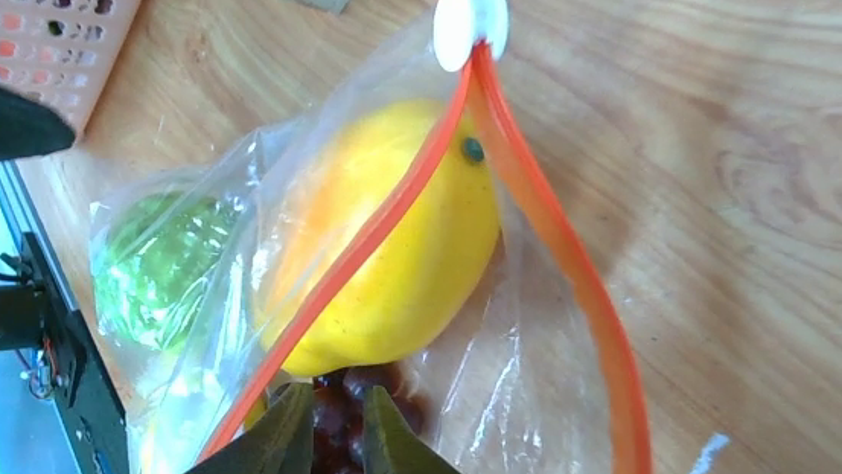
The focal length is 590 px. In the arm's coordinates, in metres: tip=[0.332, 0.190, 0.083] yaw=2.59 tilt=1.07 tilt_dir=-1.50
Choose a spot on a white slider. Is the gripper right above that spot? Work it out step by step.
White slider: pixel (469, 17)
Going straight down, the gripper lands at: (496, 370)
Gap right in the image ≈ 0.041 m, after correcting for the viewing angle (in raw pixels, the point is left of the landing spot)
Gap up in the image ≈ 0.080 m
Image right, in the arm's axes = (cos(yaw), sin(yaw)) = (cos(2.59), sin(2.59)) = (-0.852, 0.524)
Image up, in the arm's axes = (-sin(yaw), cos(yaw)) = (-0.524, -0.852)
Move = gap right * image right + gap up * image up = 0.041 * (-0.852, 0.524) + 0.080 * (-0.524, -0.852) = (-0.077, -0.047) m
New position = tip + move = (0.332, 0.190) + (-0.077, -0.047) = (0.255, 0.143) m
Distance to move = sqrt((-0.077)^2 + (-0.047)^2) = 0.090 m
Lined up (within 0.02 m)? 0.090 >= 0.02, so no
